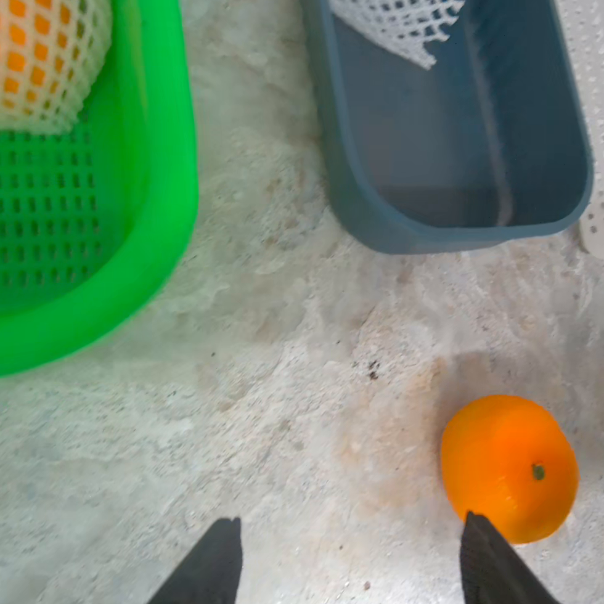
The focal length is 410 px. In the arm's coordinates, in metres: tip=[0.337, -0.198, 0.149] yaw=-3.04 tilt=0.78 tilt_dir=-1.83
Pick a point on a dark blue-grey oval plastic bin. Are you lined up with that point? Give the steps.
Dark blue-grey oval plastic bin: at (457, 150)
Going straight down, the gripper lands at: (272, 457)
Error right in the image ≈ 0.121 m
Error up in the image ≈ 0.188 m
Image right, in the arm's axes = (cos(yaw), sin(yaw)) = (cos(-3.04), sin(-3.04)) = (-0.995, -0.101)
Image up, in the arm's axes = (-sin(yaw), cos(yaw)) = (0.101, -0.995)
Move = error right × image right + error up × image up = 0.121 × (-0.995, -0.101) + 0.188 × (0.101, -0.995) = (-0.101, -0.199) m
Target = tip + move = (0.337, -0.198) + (-0.101, -0.199) = (0.236, -0.397) m
Distance to move = √((-0.101)² + (-0.199)²) = 0.223 m
Lined up (within 0.02 m)? 0.223 ≥ 0.02, so no
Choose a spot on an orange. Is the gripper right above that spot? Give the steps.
Orange: at (506, 456)
Going straight down, the gripper lands at: (272, 457)
Error right in the image ≈ 0.119 m
Error up in the image ≈ 0.000 m
Image right, in the arm's axes = (cos(yaw), sin(yaw)) = (cos(-3.04), sin(-3.04)) = (-0.995, -0.101)
Image up, in the arm's axes = (-sin(yaw), cos(yaw)) = (0.101, -0.995)
Move = error right × image right + error up × image up = 0.119 × (-0.995, -0.101) + 0.000 × (0.101, -0.995) = (-0.118, -0.012) m
Target = tip + move = (0.337, -0.198) + (-0.118, -0.012) = (0.219, -0.210) m
Distance to move = √((-0.118)² + (-0.012)²) = 0.119 m
Lined up (within 0.02 m)? 0.119 ≥ 0.02, so no
